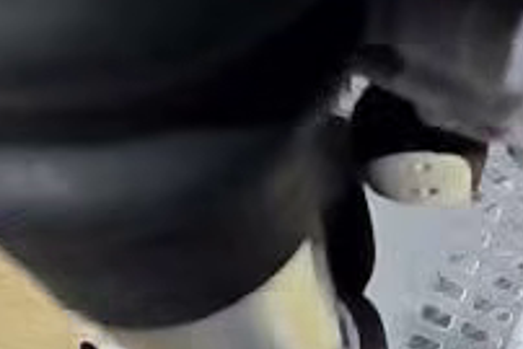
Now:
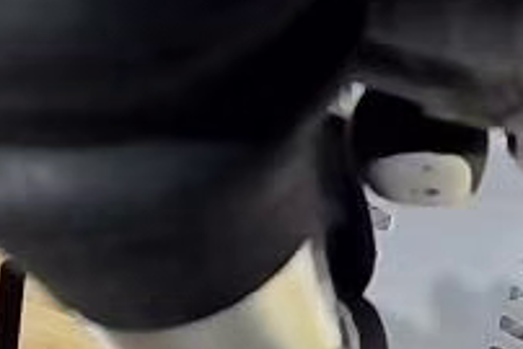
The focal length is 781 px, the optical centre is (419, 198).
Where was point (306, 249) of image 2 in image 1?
on the gripper
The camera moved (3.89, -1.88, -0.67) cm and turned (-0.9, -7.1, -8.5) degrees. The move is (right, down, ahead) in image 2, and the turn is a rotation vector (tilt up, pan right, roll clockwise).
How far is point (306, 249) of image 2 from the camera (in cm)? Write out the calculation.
Same point in image 1: it moves with the camera, so can't triangulate
Estimated depth ≈ 8.0 cm
